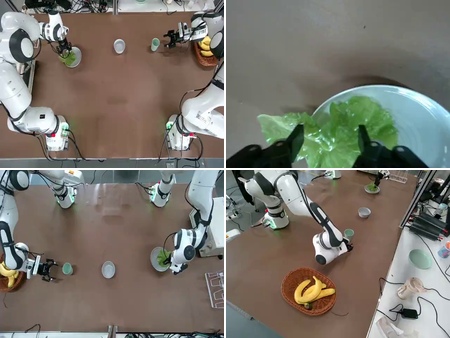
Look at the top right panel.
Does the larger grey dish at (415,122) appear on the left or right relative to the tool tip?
Right.
